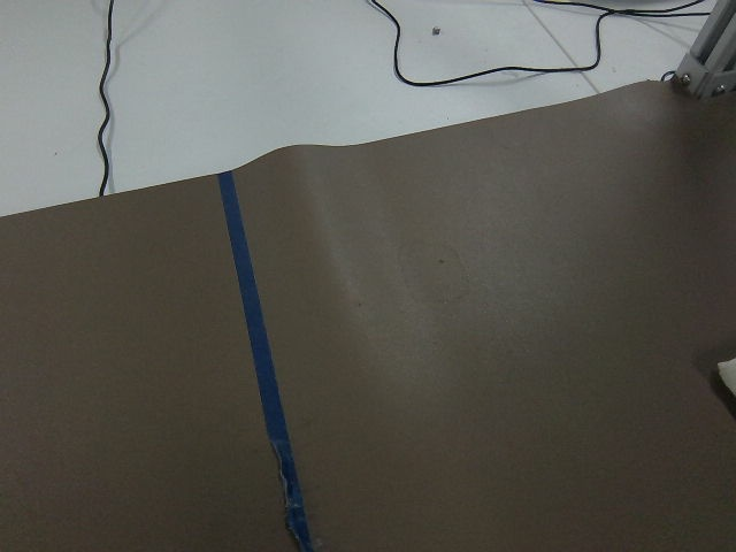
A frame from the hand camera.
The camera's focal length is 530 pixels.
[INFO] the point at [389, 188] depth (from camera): 15 inches.
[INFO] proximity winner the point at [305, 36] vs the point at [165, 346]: The point at [165, 346].
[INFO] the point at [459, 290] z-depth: 13 inches.
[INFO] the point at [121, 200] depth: 14 inches.
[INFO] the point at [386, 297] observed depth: 13 inches.
